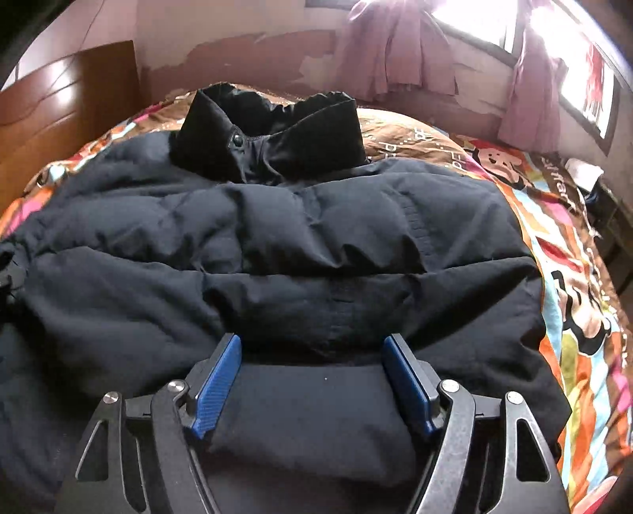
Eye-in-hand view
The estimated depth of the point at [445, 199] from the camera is fourteen centimetres.
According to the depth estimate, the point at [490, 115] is sixty-five centimetres from the camera.
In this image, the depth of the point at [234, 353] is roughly ten centimetres.
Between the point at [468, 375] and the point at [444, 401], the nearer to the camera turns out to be the point at [444, 401].
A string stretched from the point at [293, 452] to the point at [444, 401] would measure five centimetres.
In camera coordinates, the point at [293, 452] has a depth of seven centimetres.
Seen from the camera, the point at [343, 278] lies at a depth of thirteen centimetres.
